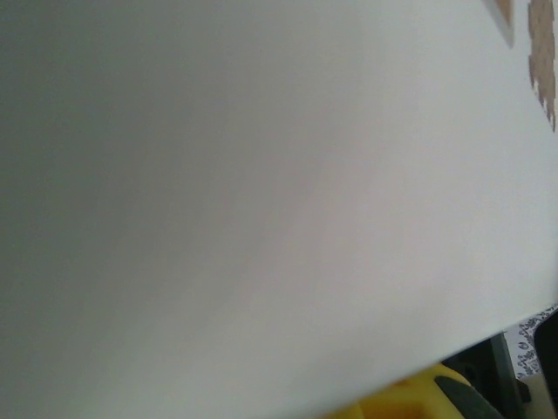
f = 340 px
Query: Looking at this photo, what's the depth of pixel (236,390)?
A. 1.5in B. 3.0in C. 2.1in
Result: C.
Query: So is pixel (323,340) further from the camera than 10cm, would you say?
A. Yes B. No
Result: B.
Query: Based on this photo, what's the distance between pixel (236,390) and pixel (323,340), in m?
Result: 0.020m
